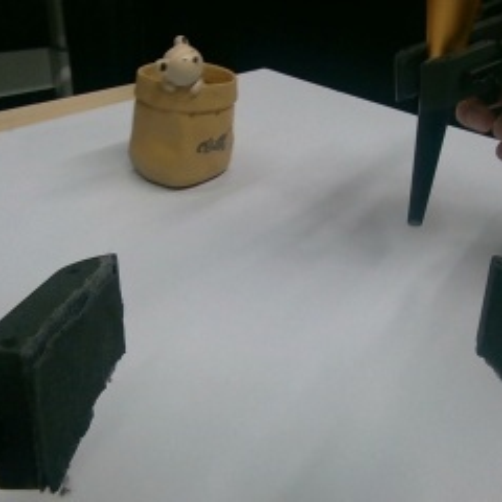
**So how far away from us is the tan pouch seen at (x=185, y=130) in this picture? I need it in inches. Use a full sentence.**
Looking through the camera, the tan pouch seen at (x=185, y=130) is about 12.8 inches away.

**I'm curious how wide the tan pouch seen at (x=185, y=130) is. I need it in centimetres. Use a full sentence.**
In reality, the tan pouch seen at (x=185, y=130) is 7.3 centimetres wide.

